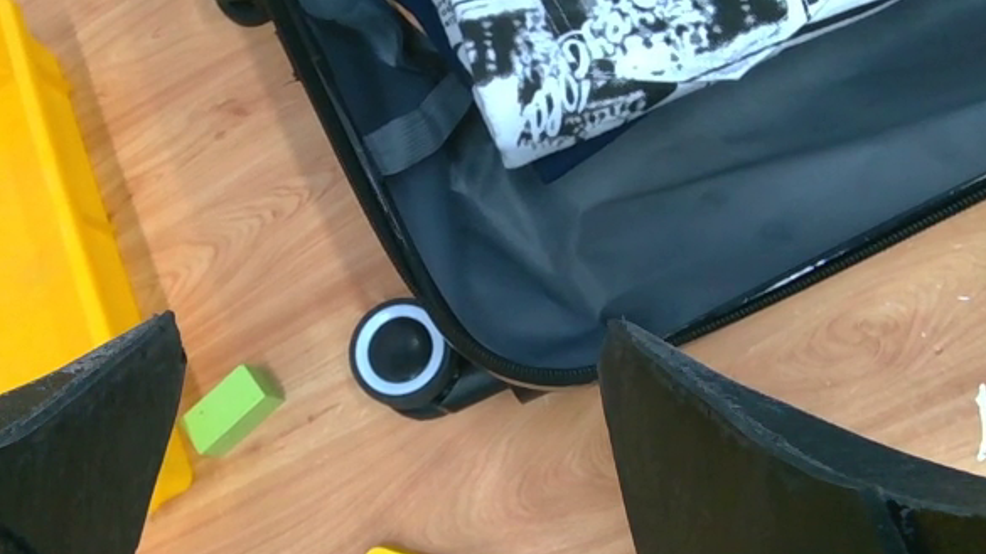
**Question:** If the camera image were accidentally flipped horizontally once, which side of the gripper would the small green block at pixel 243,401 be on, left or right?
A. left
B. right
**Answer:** B

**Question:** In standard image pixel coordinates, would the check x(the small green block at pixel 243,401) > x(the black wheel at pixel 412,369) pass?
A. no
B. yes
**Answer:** A

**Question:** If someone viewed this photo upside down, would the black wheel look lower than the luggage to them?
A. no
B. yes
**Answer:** A

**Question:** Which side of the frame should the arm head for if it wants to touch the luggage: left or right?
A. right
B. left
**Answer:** A

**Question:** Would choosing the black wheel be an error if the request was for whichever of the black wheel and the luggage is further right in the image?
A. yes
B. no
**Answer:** A

